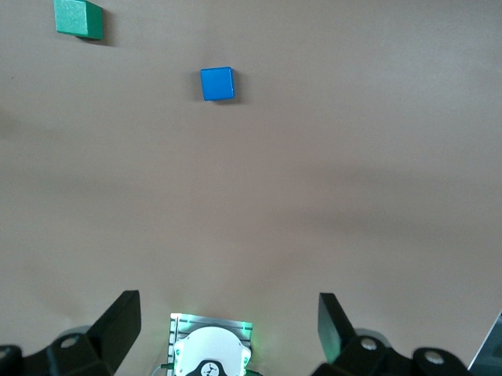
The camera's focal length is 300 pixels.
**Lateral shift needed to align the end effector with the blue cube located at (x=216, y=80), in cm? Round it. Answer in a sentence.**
Centering the tool tip on the blue cube located at (x=216, y=80) calls for a sideways translation of 4 centimeters left.

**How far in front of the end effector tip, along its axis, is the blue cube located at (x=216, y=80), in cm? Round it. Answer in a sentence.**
Along where the gripper points, the separation between its tips and the blue cube located at (x=216, y=80) is 35 centimeters.

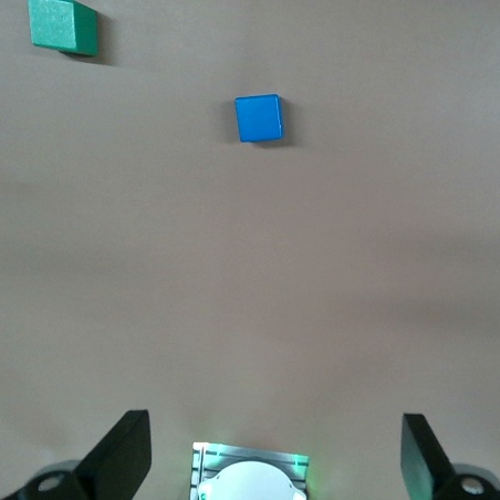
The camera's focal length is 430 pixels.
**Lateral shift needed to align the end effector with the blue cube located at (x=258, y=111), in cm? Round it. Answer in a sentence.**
Centering the tool tip on the blue cube located at (x=258, y=111) calls for a sideways translation of 4 centimeters left.

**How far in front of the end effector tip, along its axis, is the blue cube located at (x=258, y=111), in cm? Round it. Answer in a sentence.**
Along where the gripper points, the separation between its tips and the blue cube located at (x=258, y=111) is 35 centimeters.

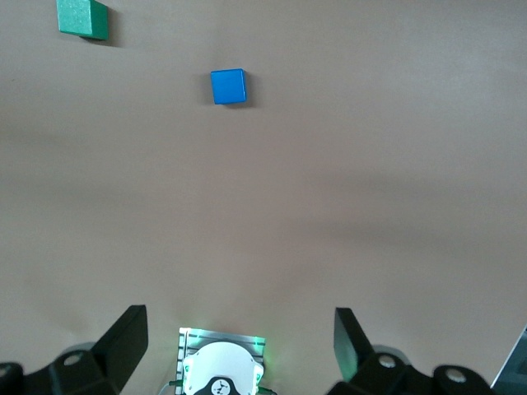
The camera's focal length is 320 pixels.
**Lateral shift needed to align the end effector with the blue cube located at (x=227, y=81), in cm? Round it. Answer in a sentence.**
Centering the tool tip on the blue cube located at (x=227, y=81) calls for a sideways translation of 4 centimeters left.

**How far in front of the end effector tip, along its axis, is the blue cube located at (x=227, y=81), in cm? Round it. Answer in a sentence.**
Along where the gripper points, the separation between its tips and the blue cube located at (x=227, y=81) is 35 centimeters.

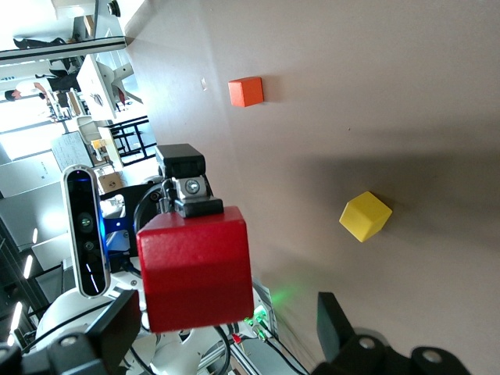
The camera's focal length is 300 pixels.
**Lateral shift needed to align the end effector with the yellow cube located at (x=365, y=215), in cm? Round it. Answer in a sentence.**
Centering the tool tip on the yellow cube located at (x=365, y=215) calls for a sideways translation of 17 centimeters right.

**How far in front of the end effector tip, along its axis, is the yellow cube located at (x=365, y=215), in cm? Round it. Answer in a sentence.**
Along where the gripper points, the separation between its tips and the yellow cube located at (x=365, y=215) is 26 centimeters.

